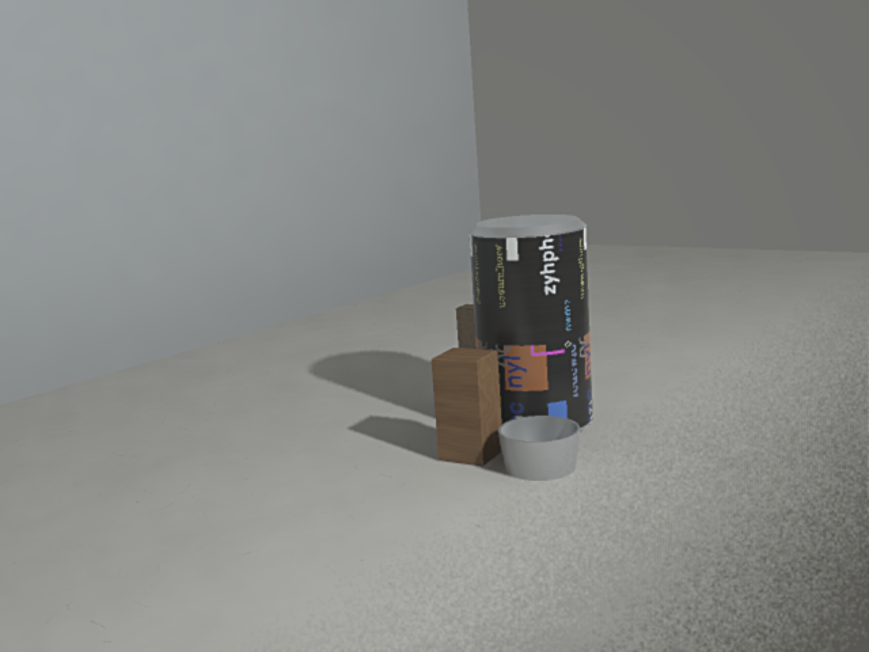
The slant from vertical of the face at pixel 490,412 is 0°.
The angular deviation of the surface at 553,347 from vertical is 0°.
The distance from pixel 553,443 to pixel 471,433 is 5.0 centimeters.
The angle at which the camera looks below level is 13°.
